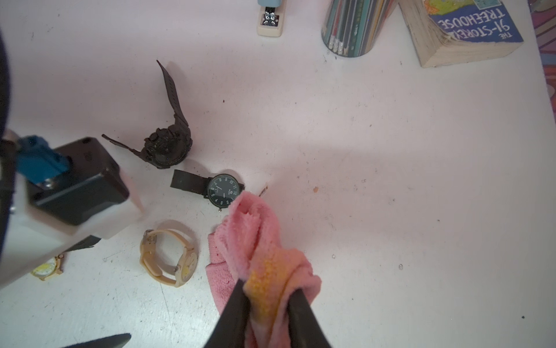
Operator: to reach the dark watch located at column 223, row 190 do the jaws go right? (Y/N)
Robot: N
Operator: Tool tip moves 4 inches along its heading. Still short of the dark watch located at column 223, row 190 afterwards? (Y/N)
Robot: Y
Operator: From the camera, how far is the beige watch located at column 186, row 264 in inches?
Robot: roughly 8.4 inches
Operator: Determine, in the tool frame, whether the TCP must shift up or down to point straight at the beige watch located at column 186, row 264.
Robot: down
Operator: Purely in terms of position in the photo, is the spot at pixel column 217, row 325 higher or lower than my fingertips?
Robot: lower
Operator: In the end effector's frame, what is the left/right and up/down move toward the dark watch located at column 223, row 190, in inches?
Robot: left: 2.3 inches, then down: 1.5 inches
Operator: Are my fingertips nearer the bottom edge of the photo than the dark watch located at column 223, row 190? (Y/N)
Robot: Y
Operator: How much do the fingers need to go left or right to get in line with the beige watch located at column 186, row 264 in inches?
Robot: left: 3.6 inches
